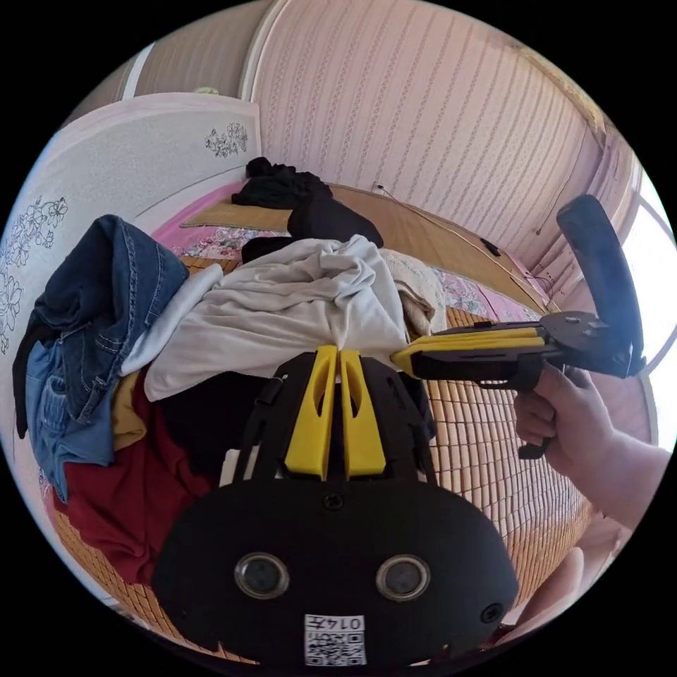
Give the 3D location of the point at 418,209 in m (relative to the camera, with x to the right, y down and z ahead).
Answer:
(0.540, -0.946, 1.150)

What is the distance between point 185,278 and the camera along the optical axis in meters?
0.272

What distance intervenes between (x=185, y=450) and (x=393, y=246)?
0.792 metres

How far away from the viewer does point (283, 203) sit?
701 mm

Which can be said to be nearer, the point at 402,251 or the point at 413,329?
the point at 413,329

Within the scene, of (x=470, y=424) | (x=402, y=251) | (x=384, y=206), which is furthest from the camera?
(x=384, y=206)

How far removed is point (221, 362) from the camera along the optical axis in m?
0.190

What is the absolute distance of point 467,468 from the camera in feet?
0.867

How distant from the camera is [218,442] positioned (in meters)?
0.177

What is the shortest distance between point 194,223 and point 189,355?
2.081 ft

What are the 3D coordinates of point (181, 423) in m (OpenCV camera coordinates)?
(-0.187, 0.092, 0.174)

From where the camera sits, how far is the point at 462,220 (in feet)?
4.018

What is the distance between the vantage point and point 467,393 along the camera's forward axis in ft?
1.167

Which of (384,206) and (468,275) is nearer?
(468,275)

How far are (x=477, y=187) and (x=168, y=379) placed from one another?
6.214 ft

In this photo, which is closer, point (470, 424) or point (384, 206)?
point (470, 424)

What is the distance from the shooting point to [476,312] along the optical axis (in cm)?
54.3

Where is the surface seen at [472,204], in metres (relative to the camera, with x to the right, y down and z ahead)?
(1.008, -1.077, 1.107)

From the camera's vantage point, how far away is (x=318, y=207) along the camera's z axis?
0.325 metres

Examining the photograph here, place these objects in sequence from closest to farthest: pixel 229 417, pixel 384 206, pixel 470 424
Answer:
pixel 229 417 < pixel 470 424 < pixel 384 206

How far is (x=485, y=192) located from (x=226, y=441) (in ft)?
6.345

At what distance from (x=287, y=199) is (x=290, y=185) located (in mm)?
136

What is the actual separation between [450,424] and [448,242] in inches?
37.70
